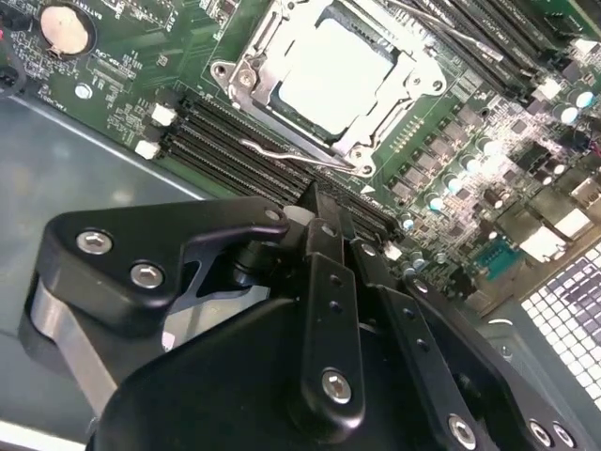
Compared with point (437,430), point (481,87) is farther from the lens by 5.1 in.
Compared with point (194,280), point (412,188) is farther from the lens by 4.9 in.
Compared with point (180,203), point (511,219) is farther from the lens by 5.0 in.
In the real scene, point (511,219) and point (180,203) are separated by 8.1 in, point to point.
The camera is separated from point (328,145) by 7.9 in.
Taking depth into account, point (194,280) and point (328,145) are 4.9 in apart.
